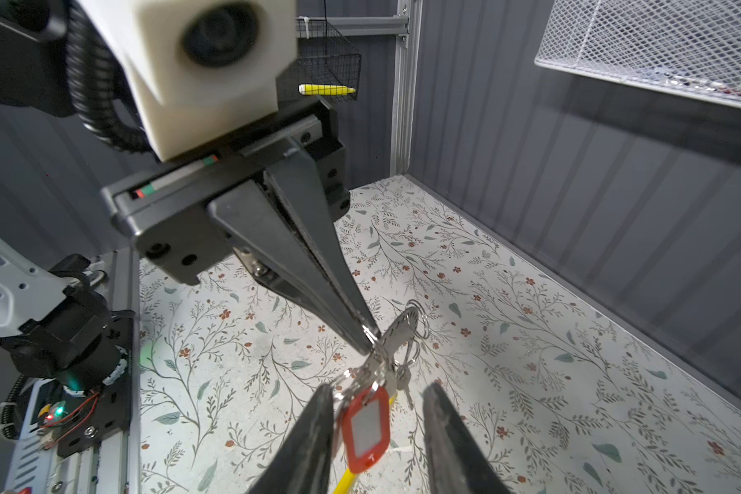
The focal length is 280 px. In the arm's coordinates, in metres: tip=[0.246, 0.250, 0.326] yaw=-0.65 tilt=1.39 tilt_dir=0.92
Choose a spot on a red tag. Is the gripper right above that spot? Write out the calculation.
Red tag: at (367, 427)
Spot straight below the gripper: (375, 449)
Offset right in the image ≈ -0.004 m
Offset up in the image ≈ 0.005 m
Image right, in the arm's axes = (cos(yaw), sin(yaw)) = (cos(-0.65), sin(-0.65)) = (0.796, -0.605)
Image up, in the arm's axes = (-sin(yaw), cos(yaw)) = (0.605, 0.796)
Move = offset right * image right + offset up * image up = -0.004 * (0.796, -0.605) + 0.005 * (0.605, 0.796) = (0.000, 0.006) m
Target = tip + move = (0.246, 0.250) + (0.000, 0.006) = (0.246, 0.256) m
Distance to move = sqrt(0.000^2 + 0.006^2) = 0.006 m
Lined up (within 0.02 m)? 0.006 < 0.02, so yes
